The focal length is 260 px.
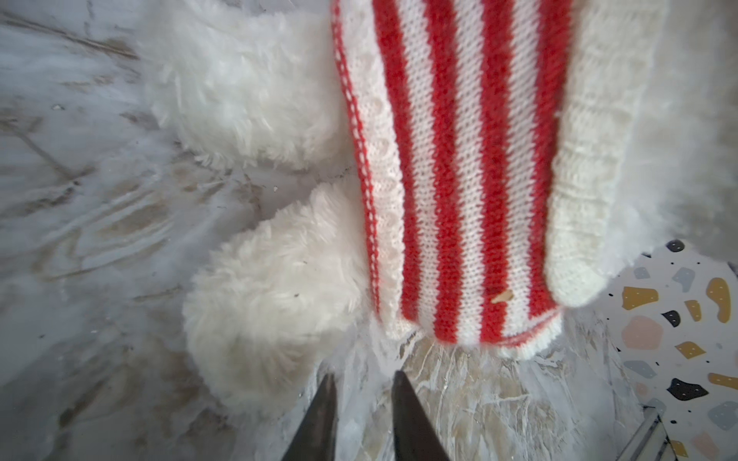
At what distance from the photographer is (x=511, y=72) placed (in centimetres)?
7.4

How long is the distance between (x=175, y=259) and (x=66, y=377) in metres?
0.05

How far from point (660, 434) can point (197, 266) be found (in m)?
0.74

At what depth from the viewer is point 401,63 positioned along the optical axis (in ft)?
0.26

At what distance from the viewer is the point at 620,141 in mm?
70

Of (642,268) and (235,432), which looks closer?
(235,432)

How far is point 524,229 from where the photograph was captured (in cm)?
8.5

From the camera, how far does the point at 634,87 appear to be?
0.07 m

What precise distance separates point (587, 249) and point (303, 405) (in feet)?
0.47

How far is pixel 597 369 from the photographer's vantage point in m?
0.38

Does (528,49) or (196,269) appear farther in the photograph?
(196,269)

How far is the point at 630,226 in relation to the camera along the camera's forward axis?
78 millimetres

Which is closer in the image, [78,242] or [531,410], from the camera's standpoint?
[78,242]

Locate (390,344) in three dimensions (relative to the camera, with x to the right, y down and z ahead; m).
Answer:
(0.019, 0.069, 0.187)

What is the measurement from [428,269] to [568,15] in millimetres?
76

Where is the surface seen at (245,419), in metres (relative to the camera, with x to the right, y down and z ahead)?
(-0.058, 0.080, 0.125)

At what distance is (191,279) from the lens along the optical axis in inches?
5.17

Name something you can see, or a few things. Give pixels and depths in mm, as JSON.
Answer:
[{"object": "sweater", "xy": [459, 179], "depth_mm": 86}]
